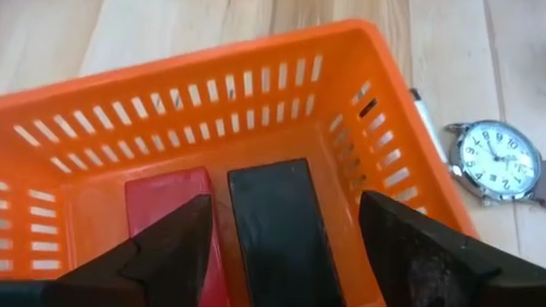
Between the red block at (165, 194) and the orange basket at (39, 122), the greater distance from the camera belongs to the red block.
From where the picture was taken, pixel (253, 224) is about 0.138 meters away.
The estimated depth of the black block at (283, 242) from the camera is 0.136 meters.
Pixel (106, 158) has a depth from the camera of 0.150 meters.
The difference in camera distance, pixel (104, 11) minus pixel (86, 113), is 0.072 meters.
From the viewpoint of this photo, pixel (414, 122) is 0.115 meters away.
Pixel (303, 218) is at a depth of 0.140 meters.
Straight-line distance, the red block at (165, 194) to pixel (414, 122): 0.097 meters.
